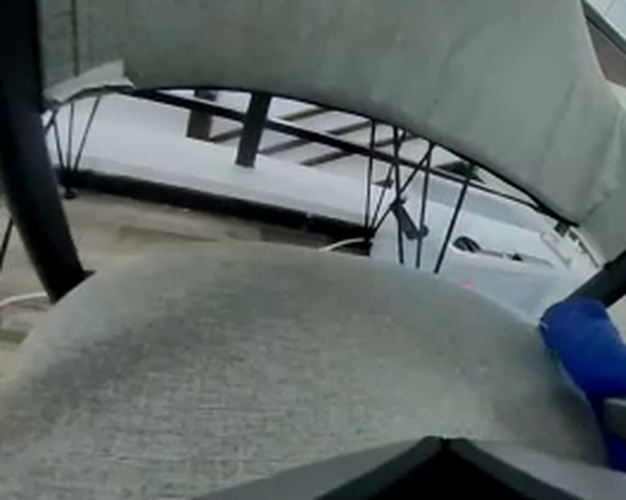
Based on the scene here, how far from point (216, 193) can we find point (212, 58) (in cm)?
79.6

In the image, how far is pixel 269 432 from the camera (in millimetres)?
152

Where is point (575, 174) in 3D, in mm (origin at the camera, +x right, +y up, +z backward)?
(249, 80, -283)

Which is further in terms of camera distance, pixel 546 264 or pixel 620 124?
pixel 546 264

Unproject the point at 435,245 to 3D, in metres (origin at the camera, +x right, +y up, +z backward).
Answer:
(0.255, 0.012, -0.729)

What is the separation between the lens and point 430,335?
233 mm

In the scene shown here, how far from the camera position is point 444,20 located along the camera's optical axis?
28.1 centimetres

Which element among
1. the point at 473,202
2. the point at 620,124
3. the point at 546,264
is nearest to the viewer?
the point at 620,124

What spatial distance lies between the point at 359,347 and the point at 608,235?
0.265 metres

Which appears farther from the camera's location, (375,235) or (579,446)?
(375,235)

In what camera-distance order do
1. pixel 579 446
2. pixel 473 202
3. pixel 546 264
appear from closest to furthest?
pixel 579 446
pixel 546 264
pixel 473 202

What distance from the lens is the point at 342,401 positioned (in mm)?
173

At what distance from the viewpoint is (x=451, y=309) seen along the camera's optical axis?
268 mm

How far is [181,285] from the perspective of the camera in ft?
0.721

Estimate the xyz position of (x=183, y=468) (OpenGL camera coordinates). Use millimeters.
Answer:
(-55, -82, -130)

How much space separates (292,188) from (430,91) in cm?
80.9

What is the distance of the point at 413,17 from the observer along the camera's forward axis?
27.9 cm

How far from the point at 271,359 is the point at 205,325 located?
0.041 metres

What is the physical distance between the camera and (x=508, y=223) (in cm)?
121.8

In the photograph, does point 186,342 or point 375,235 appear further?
point 375,235

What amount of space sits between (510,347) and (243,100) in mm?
1018

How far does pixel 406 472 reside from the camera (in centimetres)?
8.1

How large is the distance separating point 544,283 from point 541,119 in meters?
0.701
